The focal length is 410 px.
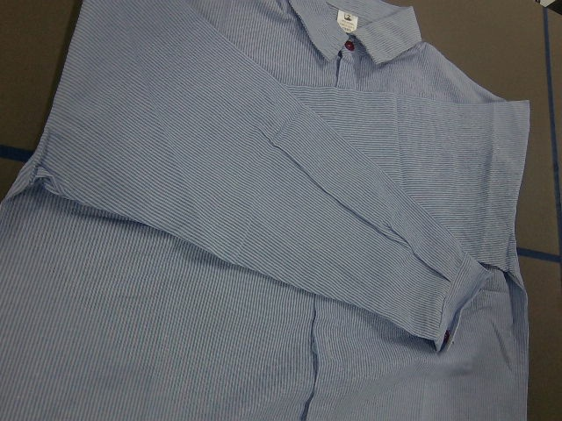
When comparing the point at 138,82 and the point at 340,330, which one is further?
the point at 340,330

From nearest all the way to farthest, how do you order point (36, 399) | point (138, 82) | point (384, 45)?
point (36, 399) < point (138, 82) < point (384, 45)

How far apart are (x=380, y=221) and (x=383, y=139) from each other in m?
0.095

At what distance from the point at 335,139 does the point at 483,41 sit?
1.002 feet

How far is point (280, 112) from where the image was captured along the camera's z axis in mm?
405

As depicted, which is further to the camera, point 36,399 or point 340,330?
point 340,330

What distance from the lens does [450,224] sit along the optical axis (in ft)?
1.524

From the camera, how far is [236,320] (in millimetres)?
350

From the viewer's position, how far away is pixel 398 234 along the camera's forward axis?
0.432 meters

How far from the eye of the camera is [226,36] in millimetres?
402

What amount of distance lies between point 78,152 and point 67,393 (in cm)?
18.2

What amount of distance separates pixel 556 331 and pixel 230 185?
0.450 metres

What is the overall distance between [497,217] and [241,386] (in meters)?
0.354

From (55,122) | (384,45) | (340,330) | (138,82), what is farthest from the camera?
(384,45)

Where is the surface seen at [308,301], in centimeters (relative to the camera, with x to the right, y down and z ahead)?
(2.5, 8.3, 38.2)

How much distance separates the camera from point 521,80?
57.9 cm

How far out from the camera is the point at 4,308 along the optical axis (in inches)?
11.39

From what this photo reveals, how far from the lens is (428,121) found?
0.484 metres

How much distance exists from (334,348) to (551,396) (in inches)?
12.06

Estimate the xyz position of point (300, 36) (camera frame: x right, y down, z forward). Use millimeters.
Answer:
(21, -189, 437)

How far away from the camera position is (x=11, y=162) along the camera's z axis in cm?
31.0

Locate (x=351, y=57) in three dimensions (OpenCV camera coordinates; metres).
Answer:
(0.079, -0.174, 0.457)

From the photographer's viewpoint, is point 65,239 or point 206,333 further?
point 206,333
